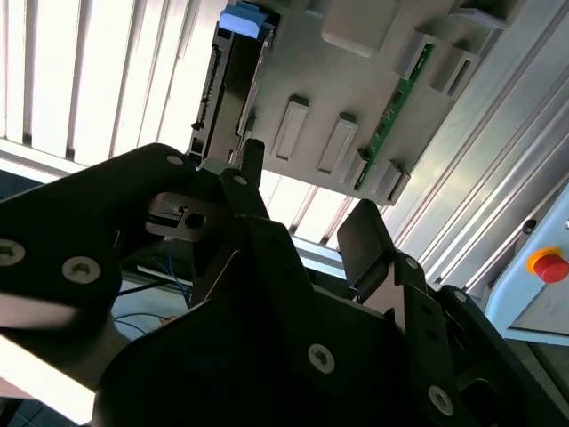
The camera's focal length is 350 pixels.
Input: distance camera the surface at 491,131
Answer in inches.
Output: roughly 13.0 inches
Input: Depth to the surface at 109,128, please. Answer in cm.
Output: roughly 33.0 centimeters
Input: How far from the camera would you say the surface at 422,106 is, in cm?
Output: roughly 31.3 centimeters
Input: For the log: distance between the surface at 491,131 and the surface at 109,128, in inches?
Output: roughly 14.2 inches
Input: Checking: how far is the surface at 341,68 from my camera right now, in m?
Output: roughly 0.294 meters
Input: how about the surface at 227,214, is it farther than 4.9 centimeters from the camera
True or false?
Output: true
